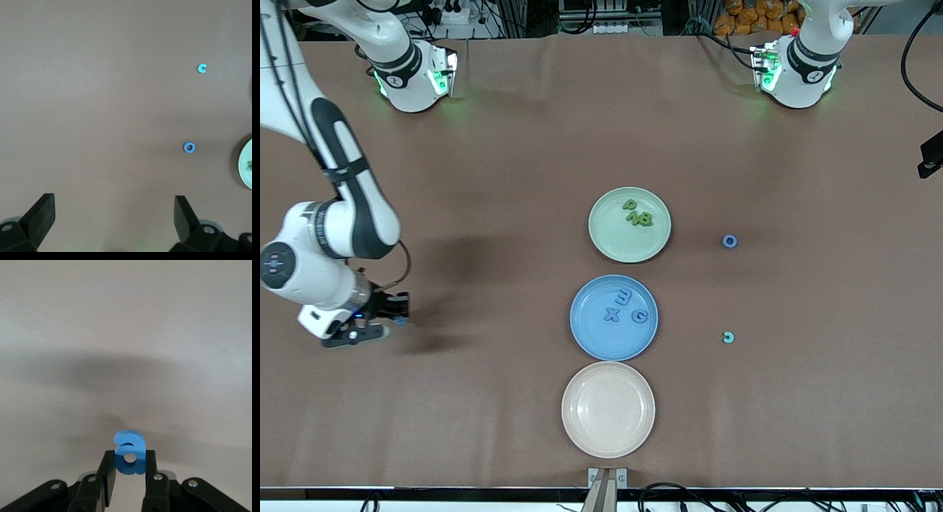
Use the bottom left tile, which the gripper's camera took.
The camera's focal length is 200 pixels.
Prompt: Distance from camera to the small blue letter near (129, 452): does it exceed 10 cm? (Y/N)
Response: Y

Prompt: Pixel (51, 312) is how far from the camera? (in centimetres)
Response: It's about 20.6 cm away.

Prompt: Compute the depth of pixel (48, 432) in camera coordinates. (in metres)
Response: Close to 0.222 m.

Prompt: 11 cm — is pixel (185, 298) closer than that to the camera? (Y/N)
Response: N

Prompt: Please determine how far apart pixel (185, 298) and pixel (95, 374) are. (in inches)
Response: Somewhere around 4.4 in.

